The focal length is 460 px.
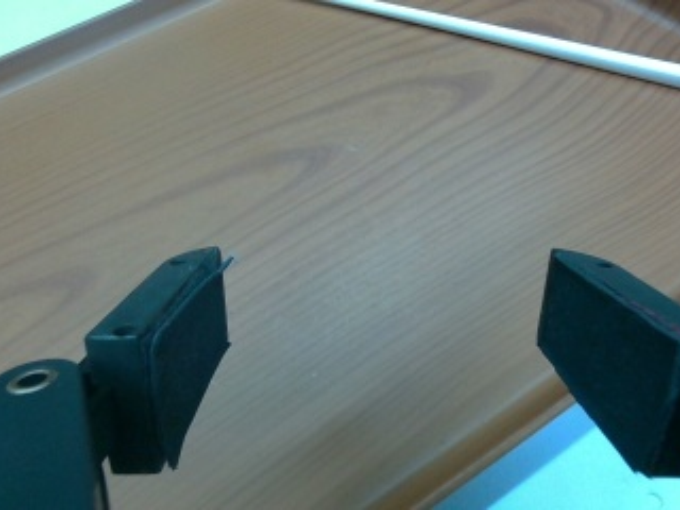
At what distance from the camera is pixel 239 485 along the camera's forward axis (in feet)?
0.415

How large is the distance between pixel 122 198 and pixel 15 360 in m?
0.069

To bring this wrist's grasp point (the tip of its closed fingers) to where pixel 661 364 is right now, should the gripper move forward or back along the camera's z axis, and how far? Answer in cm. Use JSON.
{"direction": "back", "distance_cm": 4.5}

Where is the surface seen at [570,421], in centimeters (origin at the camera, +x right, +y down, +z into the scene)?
(6.1, 4.4, 12.2)

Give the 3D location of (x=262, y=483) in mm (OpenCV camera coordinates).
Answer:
(-21, 63, 126)

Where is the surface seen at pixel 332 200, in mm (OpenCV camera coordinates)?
(-3, -20, 172)

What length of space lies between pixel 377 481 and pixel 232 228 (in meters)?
0.098

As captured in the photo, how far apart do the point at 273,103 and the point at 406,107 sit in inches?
2.30

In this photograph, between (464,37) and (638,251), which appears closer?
(638,251)

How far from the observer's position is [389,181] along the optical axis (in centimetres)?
17.3

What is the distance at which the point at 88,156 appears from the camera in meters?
0.198

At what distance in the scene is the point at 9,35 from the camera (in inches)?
9.99

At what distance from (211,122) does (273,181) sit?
1.84 inches

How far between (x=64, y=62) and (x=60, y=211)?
97 mm

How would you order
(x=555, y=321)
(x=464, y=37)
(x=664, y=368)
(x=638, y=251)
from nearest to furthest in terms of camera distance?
(x=664, y=368) → (x=555, y=321) → (x=638, y=251) → (x=464, y=37)

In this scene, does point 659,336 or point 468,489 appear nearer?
point 659,336

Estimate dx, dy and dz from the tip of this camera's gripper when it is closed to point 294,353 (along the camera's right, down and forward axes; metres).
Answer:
(-0.024, 0.024, 0.031)

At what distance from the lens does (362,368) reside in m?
0.139

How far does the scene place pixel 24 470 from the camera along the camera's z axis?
4.9 cm

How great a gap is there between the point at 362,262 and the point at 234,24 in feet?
0.514

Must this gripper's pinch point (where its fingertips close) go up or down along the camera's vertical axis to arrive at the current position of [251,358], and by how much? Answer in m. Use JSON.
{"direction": "down", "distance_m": 0.026}

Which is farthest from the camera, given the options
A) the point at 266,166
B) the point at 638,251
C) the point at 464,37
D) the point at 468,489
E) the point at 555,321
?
the point at 464,37

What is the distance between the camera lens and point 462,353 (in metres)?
0.138

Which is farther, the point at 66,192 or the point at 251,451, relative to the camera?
the point at 66,192

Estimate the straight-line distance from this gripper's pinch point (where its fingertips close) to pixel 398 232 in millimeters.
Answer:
52

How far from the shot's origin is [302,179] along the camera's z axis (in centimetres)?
17.8

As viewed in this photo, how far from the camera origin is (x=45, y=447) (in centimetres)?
5.2
